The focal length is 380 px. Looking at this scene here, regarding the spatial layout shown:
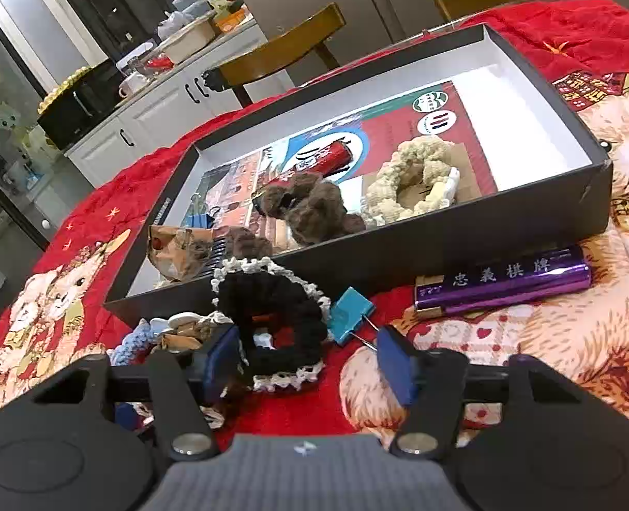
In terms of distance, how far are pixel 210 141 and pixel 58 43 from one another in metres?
2.291

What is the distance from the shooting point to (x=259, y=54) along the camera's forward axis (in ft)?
3.264

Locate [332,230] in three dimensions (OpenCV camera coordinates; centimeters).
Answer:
(0.9, -1.2, 19.4)

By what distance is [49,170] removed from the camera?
75.67 inches

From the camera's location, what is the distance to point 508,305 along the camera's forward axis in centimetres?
15.4

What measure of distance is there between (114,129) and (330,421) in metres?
2.036

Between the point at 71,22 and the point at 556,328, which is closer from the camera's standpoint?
the point at 556,328

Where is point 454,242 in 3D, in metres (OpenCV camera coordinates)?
(0.061, -0.005, 0.160)

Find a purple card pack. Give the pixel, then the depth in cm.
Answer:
[505, 284], 15.1 cm

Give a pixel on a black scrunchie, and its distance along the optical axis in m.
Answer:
[273,320], 0.197 m

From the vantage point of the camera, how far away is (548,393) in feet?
0.235

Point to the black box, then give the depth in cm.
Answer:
(492, 227), 15.1 cm

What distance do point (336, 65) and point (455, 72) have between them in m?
0.854

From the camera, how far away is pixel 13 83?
164.8 centimetres

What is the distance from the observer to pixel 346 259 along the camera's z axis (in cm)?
17.7

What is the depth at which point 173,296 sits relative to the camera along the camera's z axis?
0.734 ft

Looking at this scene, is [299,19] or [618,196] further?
[299,19]

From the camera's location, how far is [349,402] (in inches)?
6.33

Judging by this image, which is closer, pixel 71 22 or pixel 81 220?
pixel 81 220

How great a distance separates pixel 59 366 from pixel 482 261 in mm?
367
